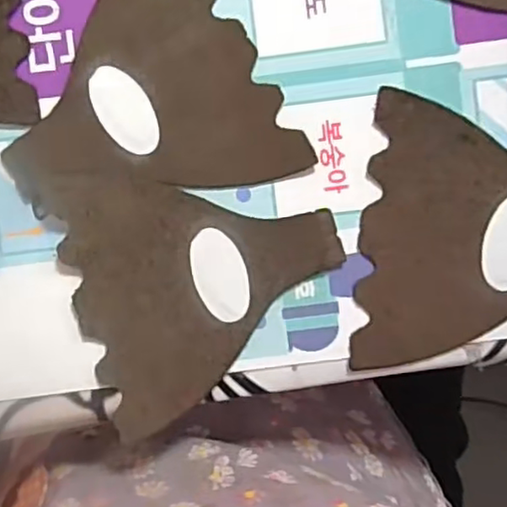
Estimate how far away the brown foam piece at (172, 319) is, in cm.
33.1
